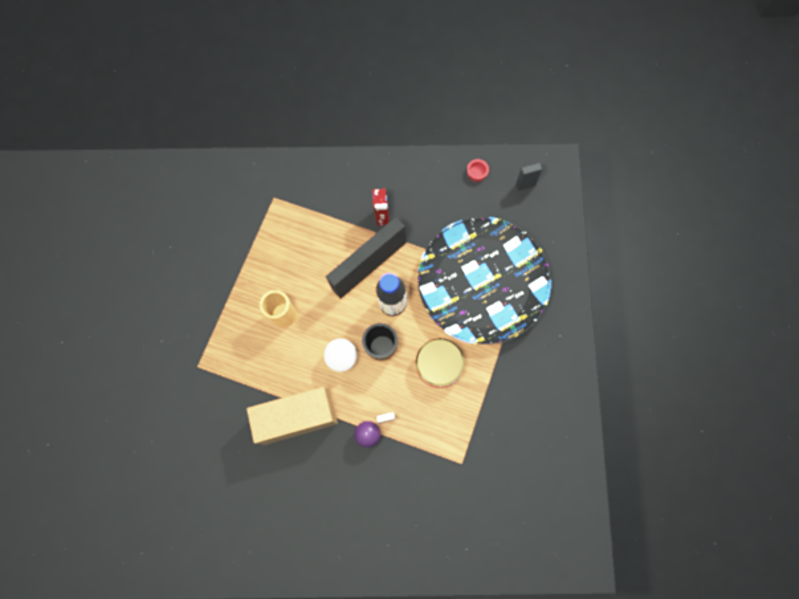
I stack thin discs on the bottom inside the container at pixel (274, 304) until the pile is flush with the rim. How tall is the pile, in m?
0.074
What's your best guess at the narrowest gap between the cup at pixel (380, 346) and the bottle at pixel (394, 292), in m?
0.029
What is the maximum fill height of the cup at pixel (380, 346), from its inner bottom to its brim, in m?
0.063
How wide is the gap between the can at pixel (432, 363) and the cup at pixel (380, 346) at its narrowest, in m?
0.036
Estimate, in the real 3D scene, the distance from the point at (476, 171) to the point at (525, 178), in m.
0.105
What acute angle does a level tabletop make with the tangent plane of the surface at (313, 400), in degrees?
0
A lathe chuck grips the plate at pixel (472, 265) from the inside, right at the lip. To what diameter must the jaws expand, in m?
0.236
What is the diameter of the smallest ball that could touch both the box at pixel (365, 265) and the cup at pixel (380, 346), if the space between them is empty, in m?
0.088
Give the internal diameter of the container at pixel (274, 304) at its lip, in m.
0.042
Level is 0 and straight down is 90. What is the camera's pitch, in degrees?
75
